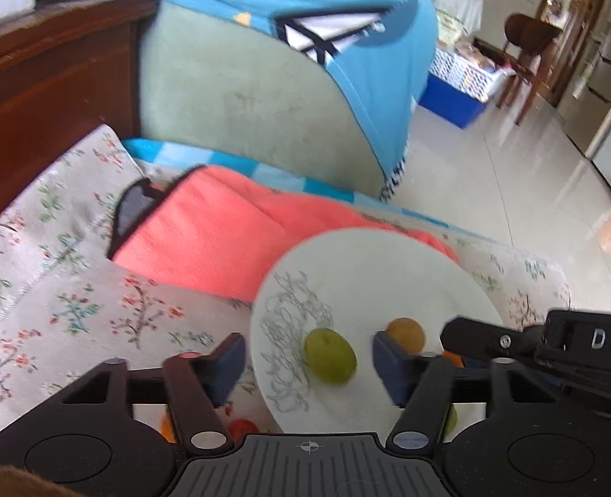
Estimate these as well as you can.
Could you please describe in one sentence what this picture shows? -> The picture shows a black gripper in front of a patterned white plate bearing small rounded objects, with a coral-pink fabric item behind it on a floral cloth and a tiled floor in the background.
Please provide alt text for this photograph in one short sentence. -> A black gripper is positioned before a white plate of small fruit-like objects on a floral cloth.
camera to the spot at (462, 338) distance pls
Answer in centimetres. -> ~14.1 cm
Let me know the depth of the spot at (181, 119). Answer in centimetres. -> ~37.7 cm
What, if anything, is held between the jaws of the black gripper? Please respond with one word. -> Nothing
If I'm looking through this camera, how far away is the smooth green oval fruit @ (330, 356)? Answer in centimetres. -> ~19.8 cm
